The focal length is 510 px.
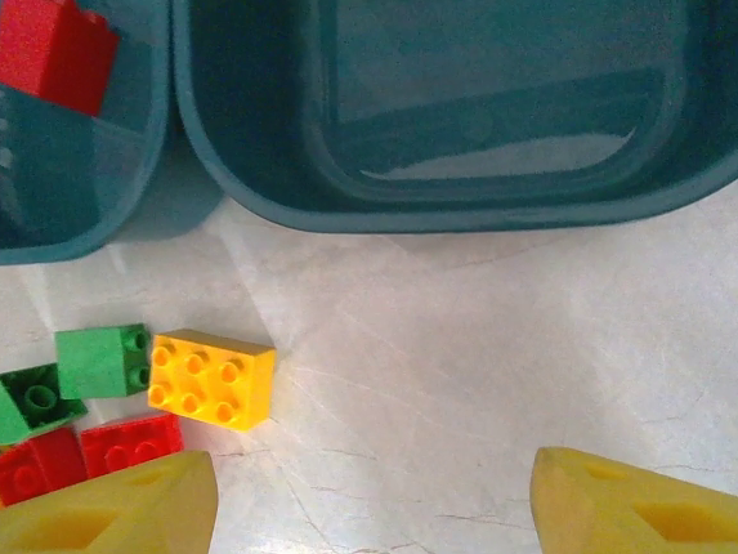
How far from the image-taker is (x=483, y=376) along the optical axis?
19.0 cm

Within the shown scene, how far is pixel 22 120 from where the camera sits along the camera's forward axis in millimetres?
249

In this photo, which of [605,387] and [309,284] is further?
[309,284]

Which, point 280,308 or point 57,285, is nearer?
point 280,308

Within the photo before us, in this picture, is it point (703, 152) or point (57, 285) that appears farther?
point (57, 285)

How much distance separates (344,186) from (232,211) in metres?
0.054

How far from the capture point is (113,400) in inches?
9.44

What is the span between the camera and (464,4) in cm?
18.8

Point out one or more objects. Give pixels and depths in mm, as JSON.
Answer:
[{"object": "flat yellow brick", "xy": [211, 380], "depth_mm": 201}]

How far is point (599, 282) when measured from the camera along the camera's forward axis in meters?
0.178

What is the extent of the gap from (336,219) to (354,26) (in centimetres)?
10.6

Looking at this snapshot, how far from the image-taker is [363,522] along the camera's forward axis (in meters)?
0.205

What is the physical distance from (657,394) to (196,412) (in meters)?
0.172

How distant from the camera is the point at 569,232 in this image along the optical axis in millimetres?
180

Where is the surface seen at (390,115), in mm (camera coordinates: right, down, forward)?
(8, -63, 197)

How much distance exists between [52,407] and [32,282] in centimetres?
6.6

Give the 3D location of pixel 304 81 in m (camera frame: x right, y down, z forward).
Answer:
(-0.026, -0.077, 0.201)

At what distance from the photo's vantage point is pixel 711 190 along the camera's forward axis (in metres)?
0.112
